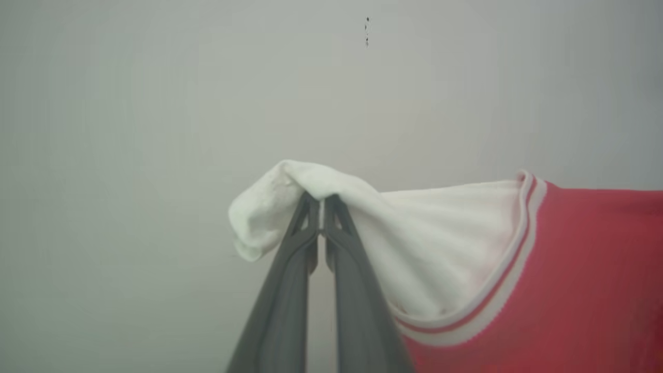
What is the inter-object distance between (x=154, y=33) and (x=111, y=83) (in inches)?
3.67

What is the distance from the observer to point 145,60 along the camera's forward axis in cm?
34.8

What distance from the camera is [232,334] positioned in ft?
1.528

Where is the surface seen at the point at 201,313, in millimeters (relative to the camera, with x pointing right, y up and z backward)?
(-232, -246, -448)

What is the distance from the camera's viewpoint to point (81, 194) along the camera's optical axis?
370 millimetres

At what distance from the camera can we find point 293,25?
0.377 metres

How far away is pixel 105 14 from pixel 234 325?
1.730ft

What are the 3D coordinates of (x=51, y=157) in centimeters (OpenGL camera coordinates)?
(-40.9, 2.9, -35.0)

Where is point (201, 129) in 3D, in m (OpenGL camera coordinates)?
(-0.196, 0.074, -0.383)

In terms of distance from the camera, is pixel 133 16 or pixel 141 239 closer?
pixel 133 16

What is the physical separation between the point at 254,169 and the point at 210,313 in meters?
0.281

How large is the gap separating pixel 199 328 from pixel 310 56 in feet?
1.694

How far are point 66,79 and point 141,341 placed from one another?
1.512ft

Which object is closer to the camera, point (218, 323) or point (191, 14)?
point (191, 14)

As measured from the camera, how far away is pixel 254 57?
0.377m

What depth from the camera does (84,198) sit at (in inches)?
14.64

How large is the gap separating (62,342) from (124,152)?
0.398 m

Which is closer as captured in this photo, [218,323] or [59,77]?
[59,77]

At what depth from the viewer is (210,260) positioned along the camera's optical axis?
42.4cm

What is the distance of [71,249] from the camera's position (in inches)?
15.46

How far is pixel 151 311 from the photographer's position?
1.431ft
